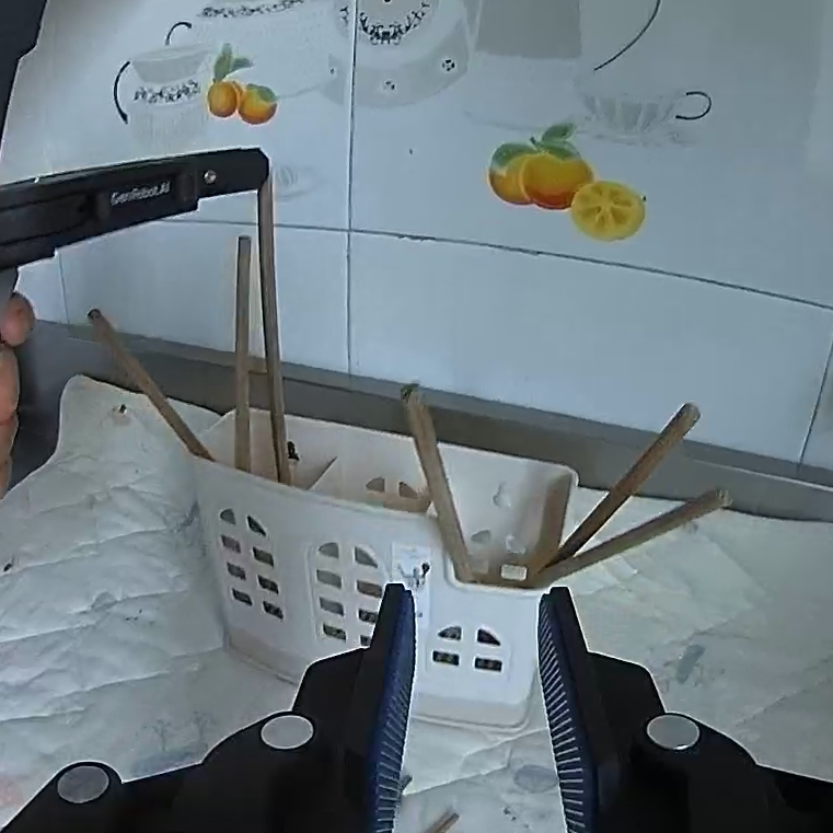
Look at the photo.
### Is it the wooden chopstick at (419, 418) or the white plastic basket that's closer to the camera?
the wooden chopstick

